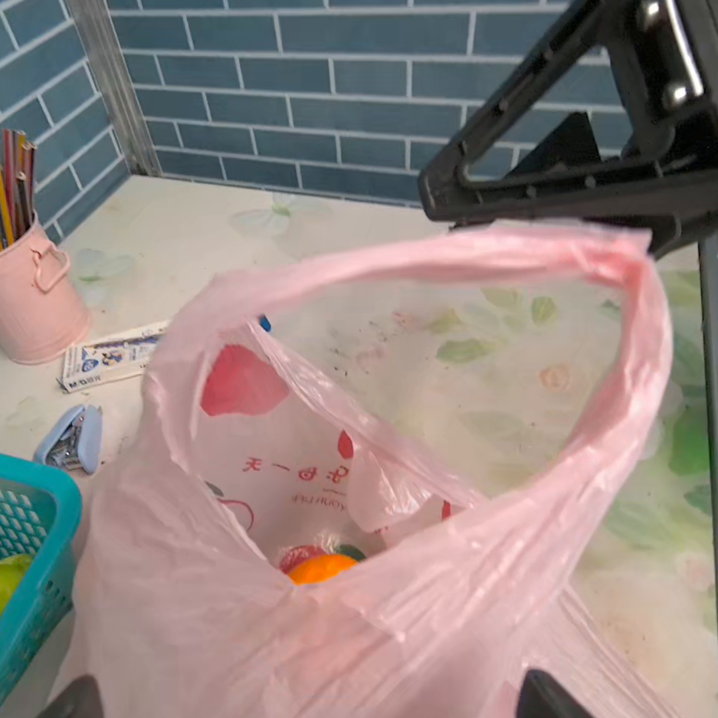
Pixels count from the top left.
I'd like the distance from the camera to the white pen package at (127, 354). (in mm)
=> Approximately 497 mm
